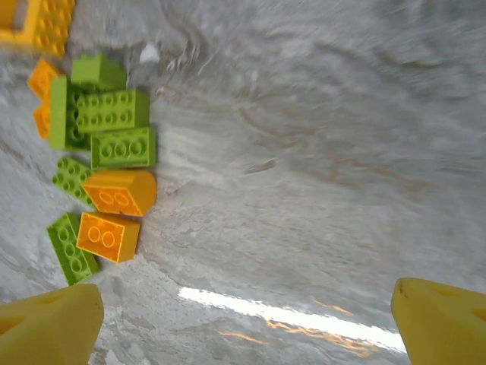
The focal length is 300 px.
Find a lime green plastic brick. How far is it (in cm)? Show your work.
Location: (78, 264)
Endpoints: (60, 217), (84, 278)
Size in the image = sqrt((84 - 60)**2 + (278 - 217)**2) = 66 px
Actual size ~ 6.2 cm
Distance from the camera = focal length * actual size / size in the image = 300 * 6.2 / 66 = 28.2 cm
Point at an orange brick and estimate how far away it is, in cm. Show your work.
Location: (108, 236)
Endpoints: (79, 230), (136, 243)
Size in the image = sqrt((136 - 79)**2 + (243 - 230)**2) = 58 px
Actual size ~ 5.2 cm
Distance from the camera = focal length * actual size / size in the image = 300 * 5.2 / 58 = 26.9 cm
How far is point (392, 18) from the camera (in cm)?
19.8
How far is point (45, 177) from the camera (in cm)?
30.5
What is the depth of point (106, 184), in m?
0.233
